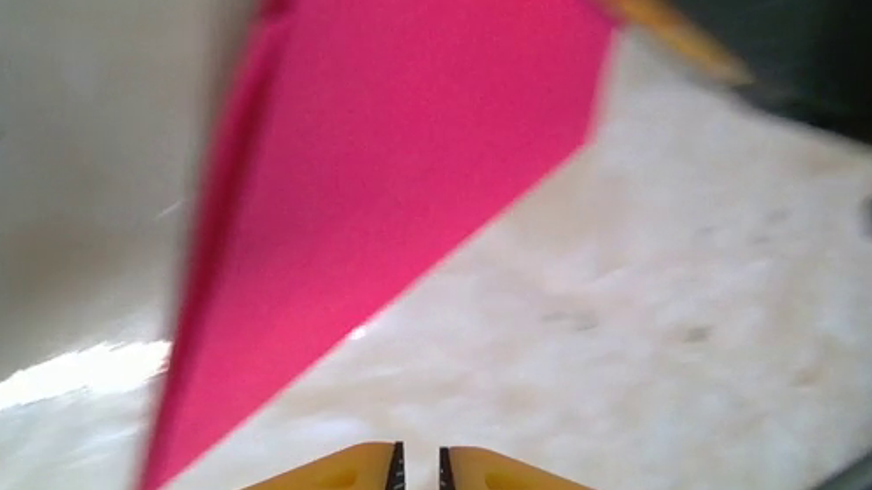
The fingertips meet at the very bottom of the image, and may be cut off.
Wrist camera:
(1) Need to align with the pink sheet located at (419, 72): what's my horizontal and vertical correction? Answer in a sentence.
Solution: Move 0.1 cm left and 3.9 cm up to align with the pink sheet.
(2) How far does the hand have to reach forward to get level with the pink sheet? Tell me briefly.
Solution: Close to 6.8 cm.
